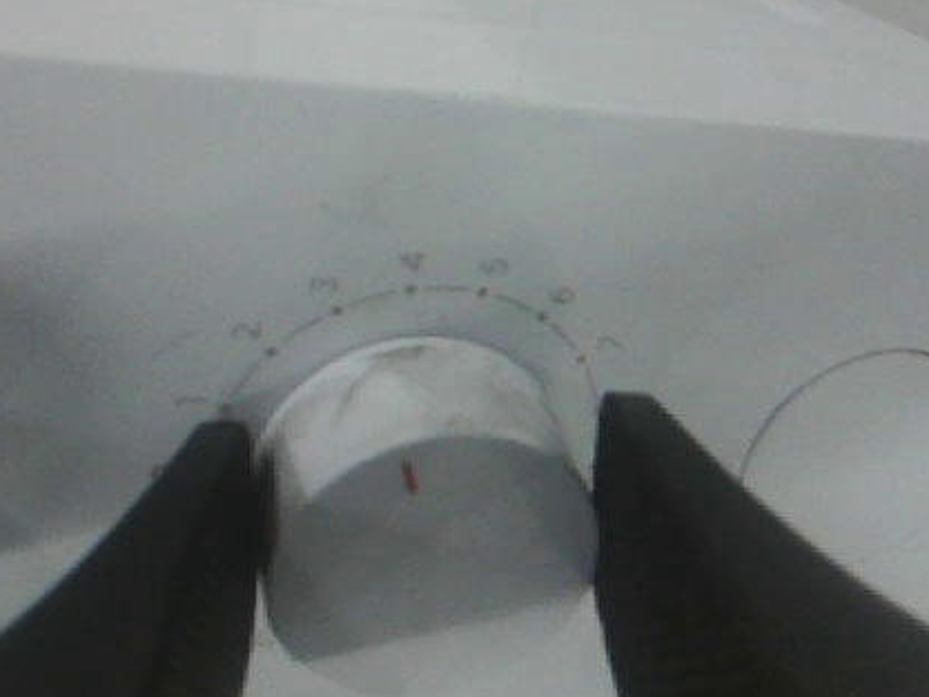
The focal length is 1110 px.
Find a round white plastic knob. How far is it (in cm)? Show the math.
Location: (435, 540)
Endpoints: (264, 576), (561, 432)
Apparent span = √((561 - 264)² + (576 - 432)²) = 330 px
Actual span ≈ 3.3 cm
Distance from the camera = focal length × actual span / apparent span = 1110 × 3.3 / 330 = 11.1 cm
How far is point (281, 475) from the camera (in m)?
0.114
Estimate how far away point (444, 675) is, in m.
0.118
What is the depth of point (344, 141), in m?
0.112
